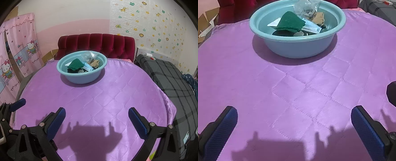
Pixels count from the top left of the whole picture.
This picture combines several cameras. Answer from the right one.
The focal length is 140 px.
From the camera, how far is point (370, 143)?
Point (370, 143) sits about 7.8 centimetres away.

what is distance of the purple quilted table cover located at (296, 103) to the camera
I'd say 28.6 centimetres.

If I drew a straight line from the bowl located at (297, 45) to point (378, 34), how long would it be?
Approximately 32.5 centimetres.

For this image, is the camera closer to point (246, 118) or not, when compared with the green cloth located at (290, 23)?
yes

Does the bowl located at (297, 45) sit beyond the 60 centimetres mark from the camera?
no

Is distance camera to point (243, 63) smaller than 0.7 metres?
yes

